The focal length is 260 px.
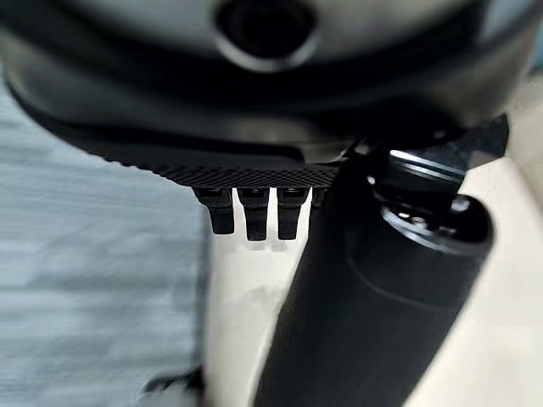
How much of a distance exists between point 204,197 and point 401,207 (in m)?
0.09

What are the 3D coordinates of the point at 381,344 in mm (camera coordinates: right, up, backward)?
(24, -33, -64)

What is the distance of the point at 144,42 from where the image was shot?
0.04 m

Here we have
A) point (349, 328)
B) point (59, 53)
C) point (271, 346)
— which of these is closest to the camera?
point (59, 53)

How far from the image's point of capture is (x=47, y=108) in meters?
0.05

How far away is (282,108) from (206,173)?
37 millimetres

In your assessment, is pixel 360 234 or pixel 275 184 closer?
pixel 360 234

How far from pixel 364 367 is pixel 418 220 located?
0.135ft

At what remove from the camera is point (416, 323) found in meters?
0.06

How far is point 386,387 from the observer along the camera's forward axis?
68 mm

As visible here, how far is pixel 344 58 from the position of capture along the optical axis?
44 millimetres

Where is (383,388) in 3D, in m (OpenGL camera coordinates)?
(0.026, -0.046, -0.068)

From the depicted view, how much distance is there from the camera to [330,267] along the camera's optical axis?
0.219 ft

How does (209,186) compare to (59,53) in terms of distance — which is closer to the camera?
(59,53)

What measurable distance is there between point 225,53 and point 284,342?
3.08 inches

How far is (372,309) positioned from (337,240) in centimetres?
1.8

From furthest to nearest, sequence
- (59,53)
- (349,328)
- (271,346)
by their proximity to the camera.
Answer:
(271,346), (349,328), (59,53)

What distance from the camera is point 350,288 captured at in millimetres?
63

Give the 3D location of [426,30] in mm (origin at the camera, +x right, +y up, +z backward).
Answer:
(23, 29, -41)

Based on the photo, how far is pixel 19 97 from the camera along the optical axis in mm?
53

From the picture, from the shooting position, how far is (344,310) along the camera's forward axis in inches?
2.58

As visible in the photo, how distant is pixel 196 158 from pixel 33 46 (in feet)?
0.12
